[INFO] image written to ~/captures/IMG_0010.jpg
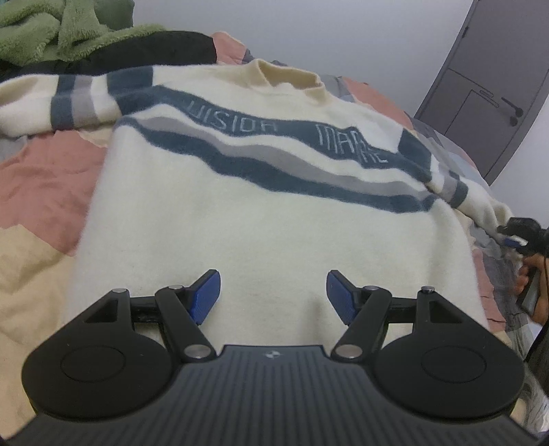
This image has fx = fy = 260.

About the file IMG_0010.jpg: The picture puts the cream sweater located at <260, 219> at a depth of nine inches.
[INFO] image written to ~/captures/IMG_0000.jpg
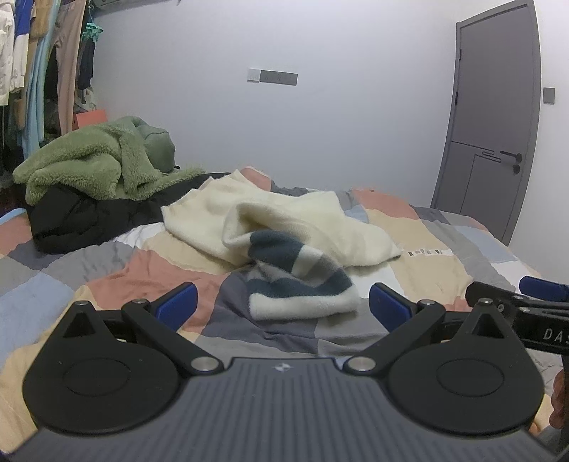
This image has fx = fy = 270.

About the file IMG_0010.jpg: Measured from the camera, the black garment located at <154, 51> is seventeen inches away.
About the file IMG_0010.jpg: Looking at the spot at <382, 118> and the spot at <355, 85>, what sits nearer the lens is the spot at <382, 118>.
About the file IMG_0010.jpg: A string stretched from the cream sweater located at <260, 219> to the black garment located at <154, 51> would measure nineteen inches.
